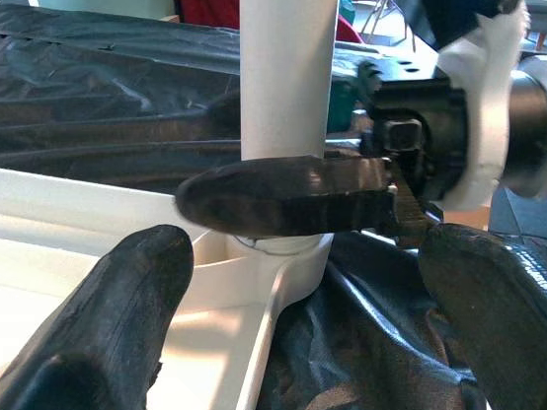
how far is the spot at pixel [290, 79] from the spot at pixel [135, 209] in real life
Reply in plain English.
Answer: The 3D distance between the spot at pixel [135, 209] and the spot at pixel [290, 79] comes to 0.101 m.
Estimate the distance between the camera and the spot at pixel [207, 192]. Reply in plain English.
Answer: Looking through the camera, the spot at pixel [207, 192] is about 0.128 m away.
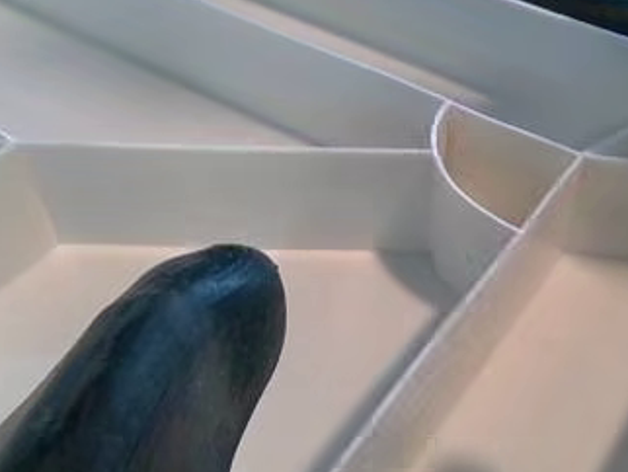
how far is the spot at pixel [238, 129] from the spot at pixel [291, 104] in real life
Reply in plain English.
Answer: The 3D distance between the spot at pixel [291, 104] and the spot at pixel [238, 129] comes to 0.016 m.
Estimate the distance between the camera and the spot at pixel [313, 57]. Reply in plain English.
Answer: Looking through the camera, the spot at pixel [313, 57] is about 0.206 m away.
